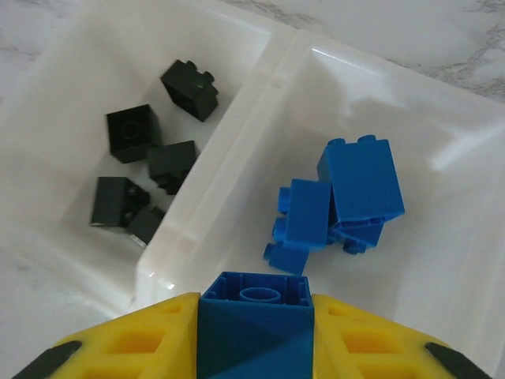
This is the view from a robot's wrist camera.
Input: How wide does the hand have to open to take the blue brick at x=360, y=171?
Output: Around 3.1 cm across.
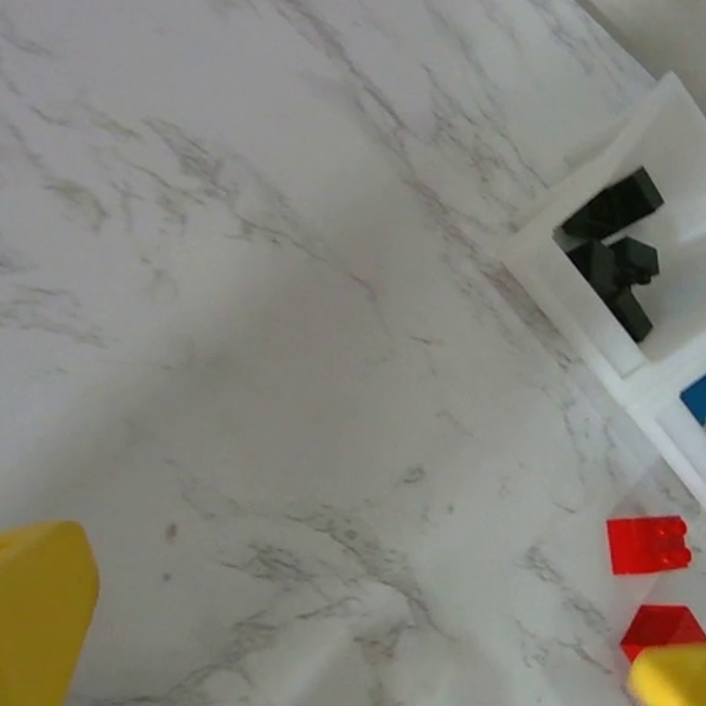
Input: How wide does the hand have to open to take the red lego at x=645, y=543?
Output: Around 3.0 cm across.
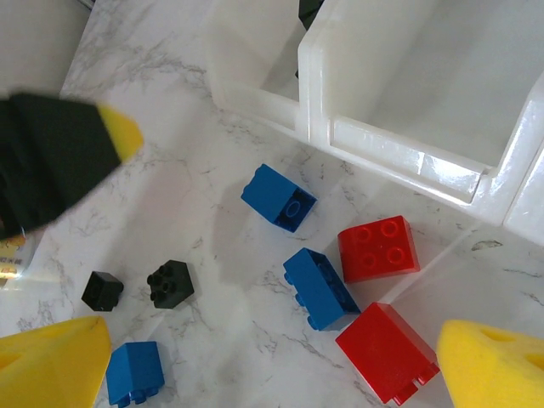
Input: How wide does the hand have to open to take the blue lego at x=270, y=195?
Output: Around 3.1 cm across.
